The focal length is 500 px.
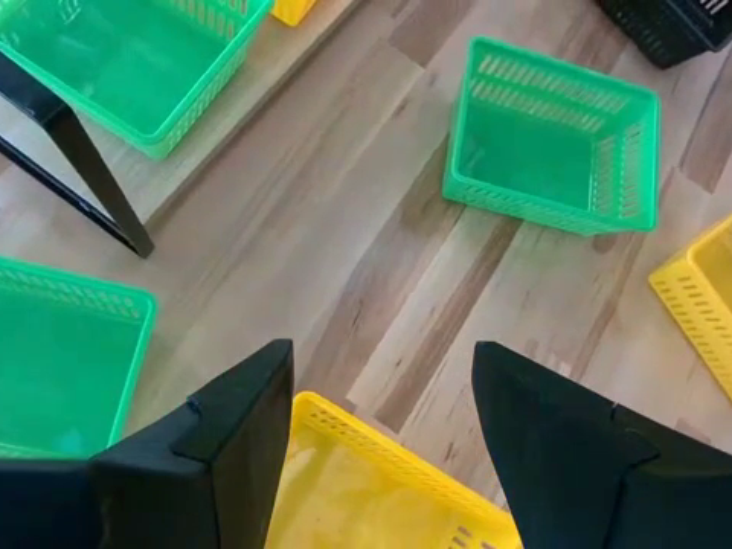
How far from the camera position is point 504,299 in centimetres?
37.1

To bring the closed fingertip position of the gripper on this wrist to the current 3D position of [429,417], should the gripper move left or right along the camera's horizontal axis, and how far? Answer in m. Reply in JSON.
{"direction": "right", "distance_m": 0.037}

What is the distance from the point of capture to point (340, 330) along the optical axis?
0.338 m

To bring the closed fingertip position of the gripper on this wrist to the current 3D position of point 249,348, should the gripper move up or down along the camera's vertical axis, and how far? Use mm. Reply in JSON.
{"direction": "down", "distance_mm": 29}

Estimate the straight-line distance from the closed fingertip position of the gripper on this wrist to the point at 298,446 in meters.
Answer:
0.228

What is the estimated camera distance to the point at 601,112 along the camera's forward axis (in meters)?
0.390

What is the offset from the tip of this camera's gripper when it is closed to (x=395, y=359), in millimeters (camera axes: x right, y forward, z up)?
(14, 233, -39)

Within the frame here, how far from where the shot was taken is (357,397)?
33.1cm

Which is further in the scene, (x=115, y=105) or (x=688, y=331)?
(x=688, y=331)

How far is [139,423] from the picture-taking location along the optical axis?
0.298 meters

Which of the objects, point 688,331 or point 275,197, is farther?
point 688,331

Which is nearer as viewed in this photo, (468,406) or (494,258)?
(468,406)

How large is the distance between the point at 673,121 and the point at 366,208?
29.7 cm

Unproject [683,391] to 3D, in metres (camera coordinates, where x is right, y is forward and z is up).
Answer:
(0.247, 0.389, -0.091)

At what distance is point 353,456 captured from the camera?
12.60 inches

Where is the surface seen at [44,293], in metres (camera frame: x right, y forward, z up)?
(-0.193, 0.287, -0.011)

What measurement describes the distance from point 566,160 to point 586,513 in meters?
0.385

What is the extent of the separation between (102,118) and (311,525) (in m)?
0.261

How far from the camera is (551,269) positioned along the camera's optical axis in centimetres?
38.5

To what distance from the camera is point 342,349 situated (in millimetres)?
336

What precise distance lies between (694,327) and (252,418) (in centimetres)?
41.0

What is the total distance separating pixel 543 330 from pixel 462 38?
24.6 centimetres

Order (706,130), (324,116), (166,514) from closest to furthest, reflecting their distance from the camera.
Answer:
(166,514) < (324,116) < (706,130)

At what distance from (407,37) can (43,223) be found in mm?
303

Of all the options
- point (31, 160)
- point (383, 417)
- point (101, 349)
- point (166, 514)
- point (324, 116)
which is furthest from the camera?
point (324, 116)

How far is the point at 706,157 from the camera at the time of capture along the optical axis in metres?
0.444

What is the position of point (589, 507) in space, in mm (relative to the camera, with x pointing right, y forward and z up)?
(30, 67, -32)
